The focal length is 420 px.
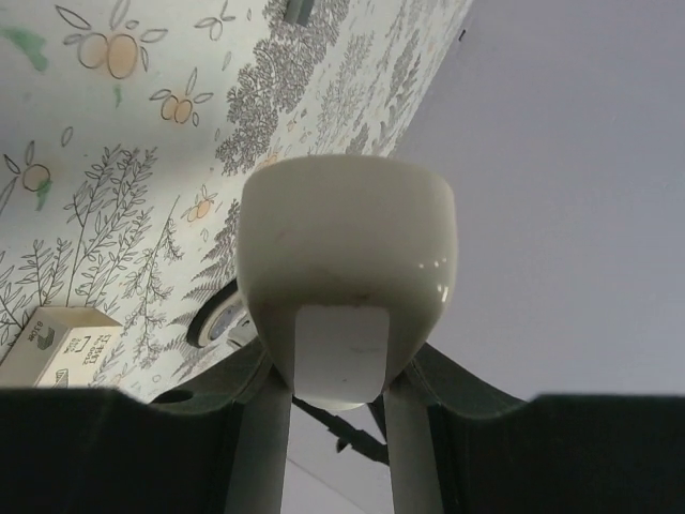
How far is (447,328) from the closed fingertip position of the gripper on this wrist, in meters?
0.56

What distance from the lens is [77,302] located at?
0.16 metres

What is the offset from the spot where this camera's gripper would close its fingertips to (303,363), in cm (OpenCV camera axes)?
(-0.7, 0.2, -6.3)

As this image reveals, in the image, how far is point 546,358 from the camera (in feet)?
2.09

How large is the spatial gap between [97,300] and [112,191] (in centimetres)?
5.2

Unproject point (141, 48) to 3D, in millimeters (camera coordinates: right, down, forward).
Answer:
(-61, -65, 127)

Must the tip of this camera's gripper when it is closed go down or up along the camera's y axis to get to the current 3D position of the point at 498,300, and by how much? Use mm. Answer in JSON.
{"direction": "down", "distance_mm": 40}

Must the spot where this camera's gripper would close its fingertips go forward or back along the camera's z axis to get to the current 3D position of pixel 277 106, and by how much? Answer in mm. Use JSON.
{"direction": "forward", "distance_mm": 74}

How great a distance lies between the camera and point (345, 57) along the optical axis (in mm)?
266

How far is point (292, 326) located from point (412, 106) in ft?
1.73

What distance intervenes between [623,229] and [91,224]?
63.5 cm

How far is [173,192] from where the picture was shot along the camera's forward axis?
18.1 centimetres

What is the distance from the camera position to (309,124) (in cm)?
27.5

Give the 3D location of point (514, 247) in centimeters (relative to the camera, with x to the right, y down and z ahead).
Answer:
(25.2, -2.0, 61.6)

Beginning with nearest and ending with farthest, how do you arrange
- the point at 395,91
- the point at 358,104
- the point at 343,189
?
the point at 343,189
the point at 358,104
the point at 395,91

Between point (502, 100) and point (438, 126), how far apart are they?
9.2 cm

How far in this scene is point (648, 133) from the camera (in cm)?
53.8

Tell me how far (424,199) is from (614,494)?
4.3 centimetres

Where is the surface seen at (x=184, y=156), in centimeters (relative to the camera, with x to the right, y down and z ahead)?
(-6.6, -4.4, 17.4)

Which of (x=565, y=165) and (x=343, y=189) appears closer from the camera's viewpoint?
(x=343, y=189)

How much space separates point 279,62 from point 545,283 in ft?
1.78

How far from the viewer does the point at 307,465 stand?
0.81 metres

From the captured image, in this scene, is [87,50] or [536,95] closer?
[87,50]

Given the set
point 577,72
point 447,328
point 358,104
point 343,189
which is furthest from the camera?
point 447,328

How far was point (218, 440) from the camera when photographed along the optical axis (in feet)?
0.19

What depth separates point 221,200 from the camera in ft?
0.73

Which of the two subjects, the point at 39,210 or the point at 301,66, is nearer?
the point at 39,210
